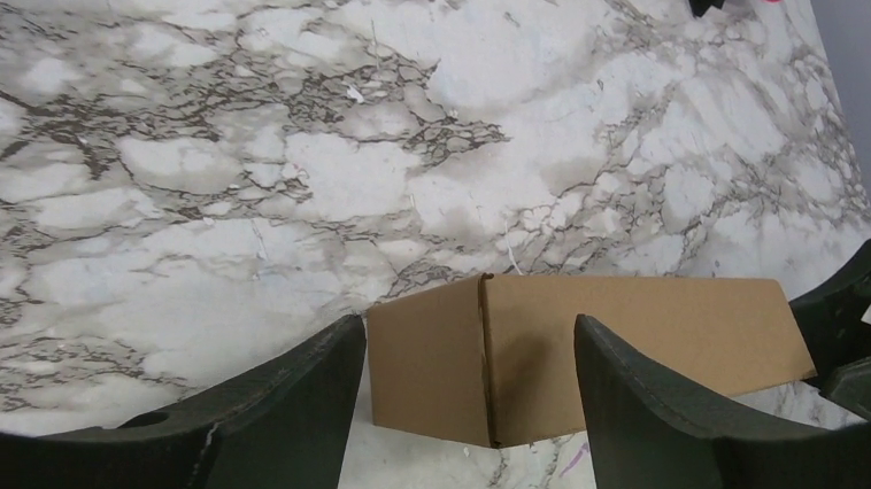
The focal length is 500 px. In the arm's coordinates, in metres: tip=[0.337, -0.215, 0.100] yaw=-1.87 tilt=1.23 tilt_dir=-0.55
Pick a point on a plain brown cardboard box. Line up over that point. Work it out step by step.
Plain brown cardboard box: pixel (471, 361)
Going straight down, the gripper lands at: (458, 328)
Offset right in the image ≈ 0.003 m
Offset up in the image ≈ -0.011 m
Image right, in the arm's axes = (cos(yaw), sin(yaw)) = (cos(-1.87), sin(-1.87)) = (-0.295, -0.956)
Image up, in the arm's axes = (-sin(yaw), cos(yaw)) = (0.956, -0.295)
Move = offset right × image right + offset up × image up = 0.003 × (-0.295, -0.956) + (-0.011) × (0.956, -0.295) = (-0.011, 0.000) m
New position = tip + move = (0.337, -0.215) + (-0.011, 0.000) = (0.326, -0.215) m
Length of the move = √((-0.011)² + 0.000²) = 0.011 m
Lined up already (within 0.02 m)? 0.011 < 0.02, so yes
